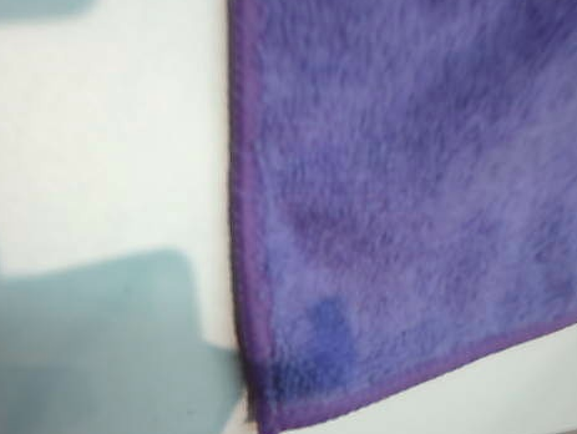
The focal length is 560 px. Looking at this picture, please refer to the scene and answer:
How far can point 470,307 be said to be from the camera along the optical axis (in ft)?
0.493

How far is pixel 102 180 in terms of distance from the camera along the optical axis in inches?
3.97

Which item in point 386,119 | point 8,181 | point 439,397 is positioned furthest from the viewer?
point 439,397

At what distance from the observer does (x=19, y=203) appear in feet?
0.315

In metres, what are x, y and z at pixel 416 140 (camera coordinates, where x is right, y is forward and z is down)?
(0.029, 0.126, -0.017)

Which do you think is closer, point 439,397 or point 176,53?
point 176,53

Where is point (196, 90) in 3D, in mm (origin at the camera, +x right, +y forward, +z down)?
(-17, 105, -23)

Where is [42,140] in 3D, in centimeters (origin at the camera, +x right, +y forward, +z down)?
(-4.0, 9.5, -1.2)

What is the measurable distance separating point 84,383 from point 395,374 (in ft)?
0.249

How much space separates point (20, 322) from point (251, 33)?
2.57 inches

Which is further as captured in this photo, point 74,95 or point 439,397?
point 439,397

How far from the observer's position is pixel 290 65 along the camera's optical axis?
10.9 cm

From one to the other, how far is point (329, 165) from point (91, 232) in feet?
0.159

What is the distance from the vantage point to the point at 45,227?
0.324 ft

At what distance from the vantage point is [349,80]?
115 millimetres

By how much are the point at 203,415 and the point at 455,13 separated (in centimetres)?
10.1

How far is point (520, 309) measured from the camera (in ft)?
0.522

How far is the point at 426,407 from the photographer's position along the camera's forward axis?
15.3 centimetres

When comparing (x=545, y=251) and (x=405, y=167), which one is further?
(x=545, y=251)

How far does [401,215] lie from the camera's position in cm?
13.1

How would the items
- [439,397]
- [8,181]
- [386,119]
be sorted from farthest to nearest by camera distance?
[439,397] > [386,119] > [8,181]

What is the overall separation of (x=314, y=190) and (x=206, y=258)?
27 millimetres
